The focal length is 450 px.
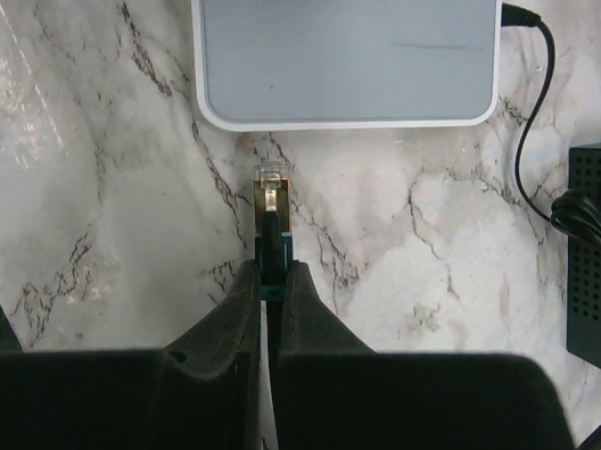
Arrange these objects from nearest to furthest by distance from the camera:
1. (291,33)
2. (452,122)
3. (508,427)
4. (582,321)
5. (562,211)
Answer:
(508,427) < (291,33) < (452,122) < (562,211) < (582,321)

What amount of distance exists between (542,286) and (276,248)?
0.139 meters

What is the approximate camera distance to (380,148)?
0.556 ft

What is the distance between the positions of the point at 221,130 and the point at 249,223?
0.111 feet

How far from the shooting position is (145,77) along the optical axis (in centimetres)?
14.1

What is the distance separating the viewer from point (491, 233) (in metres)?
0.192

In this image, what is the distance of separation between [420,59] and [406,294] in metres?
0.092

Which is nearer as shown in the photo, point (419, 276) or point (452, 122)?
point (452, 122)

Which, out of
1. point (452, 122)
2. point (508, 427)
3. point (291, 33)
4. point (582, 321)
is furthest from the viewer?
point (582, 321)

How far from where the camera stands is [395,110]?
144mm

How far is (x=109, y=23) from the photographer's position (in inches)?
5.32

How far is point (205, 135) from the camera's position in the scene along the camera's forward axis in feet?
0.491

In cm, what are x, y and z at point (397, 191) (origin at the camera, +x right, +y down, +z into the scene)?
(3.8, -1.3, 17.5)

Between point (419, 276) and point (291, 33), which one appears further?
point (419, 276)

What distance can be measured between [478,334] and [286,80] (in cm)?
14.2

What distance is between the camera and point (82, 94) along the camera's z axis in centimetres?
13.7

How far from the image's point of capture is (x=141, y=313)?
0.505ft

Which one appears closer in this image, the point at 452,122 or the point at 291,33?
the point at 291,33

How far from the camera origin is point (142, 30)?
0.453 feet

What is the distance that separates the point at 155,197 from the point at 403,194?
93 mm

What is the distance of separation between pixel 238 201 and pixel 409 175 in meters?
0.068

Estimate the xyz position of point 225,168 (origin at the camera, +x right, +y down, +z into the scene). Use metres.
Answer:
(-0.026, -0.019, 0.154)

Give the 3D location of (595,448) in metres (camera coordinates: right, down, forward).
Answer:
(0.135, 0.102, 0.205)
